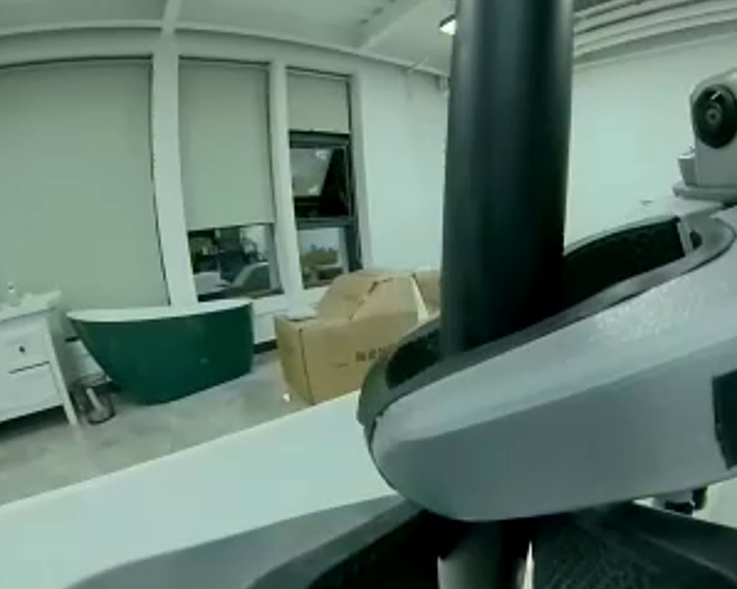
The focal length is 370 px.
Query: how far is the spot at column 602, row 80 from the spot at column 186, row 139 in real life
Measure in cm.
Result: 388.2 centimetres
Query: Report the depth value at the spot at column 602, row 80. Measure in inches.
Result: 115.0 inches
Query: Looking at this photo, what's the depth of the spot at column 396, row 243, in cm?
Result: 414.4 centimetres
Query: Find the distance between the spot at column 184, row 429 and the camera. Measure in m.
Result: 2.162 metres
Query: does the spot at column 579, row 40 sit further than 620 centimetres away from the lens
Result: No
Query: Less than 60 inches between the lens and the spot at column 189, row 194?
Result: No
